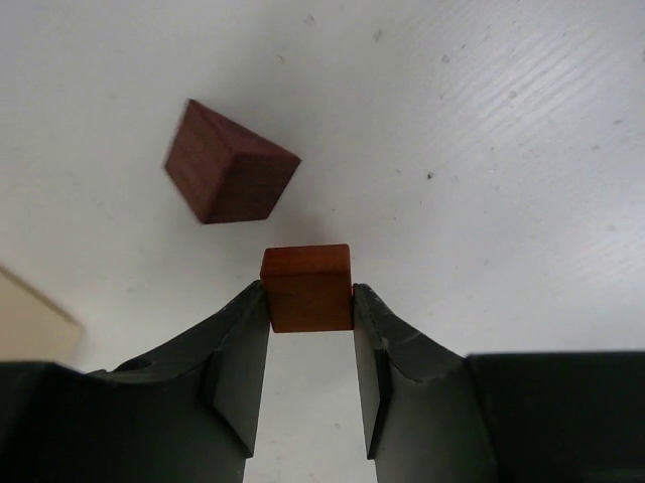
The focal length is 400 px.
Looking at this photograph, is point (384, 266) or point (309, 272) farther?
point (384, 266)

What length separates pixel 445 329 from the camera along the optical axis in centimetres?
18.1

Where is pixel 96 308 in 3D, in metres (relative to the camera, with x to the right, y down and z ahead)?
(-0.106, 0.028, 0.180)

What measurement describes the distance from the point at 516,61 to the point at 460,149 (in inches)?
1.16

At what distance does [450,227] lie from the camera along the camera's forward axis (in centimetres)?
14.8

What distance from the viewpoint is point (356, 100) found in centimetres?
12.2

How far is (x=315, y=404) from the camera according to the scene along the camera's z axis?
219 millimetres

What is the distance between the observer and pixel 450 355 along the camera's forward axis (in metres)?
0.079

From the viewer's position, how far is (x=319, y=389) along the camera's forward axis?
21.1cm

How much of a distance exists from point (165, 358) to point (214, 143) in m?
0.068

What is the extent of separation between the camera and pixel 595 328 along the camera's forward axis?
177 millimetres

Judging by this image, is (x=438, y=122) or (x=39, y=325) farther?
(x=39, y=325)

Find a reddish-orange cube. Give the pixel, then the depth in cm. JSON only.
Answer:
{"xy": [307, 287], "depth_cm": 13.1}

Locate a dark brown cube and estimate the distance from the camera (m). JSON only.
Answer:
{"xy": [230, 164], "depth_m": 0.117}

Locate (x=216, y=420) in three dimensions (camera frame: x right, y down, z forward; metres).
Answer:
(-0.022, 0.035, 0.079)

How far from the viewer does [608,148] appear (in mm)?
128

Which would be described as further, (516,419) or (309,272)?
(309,272)

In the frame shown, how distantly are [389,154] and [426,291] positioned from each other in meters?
0.065

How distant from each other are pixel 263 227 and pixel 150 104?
0.057m
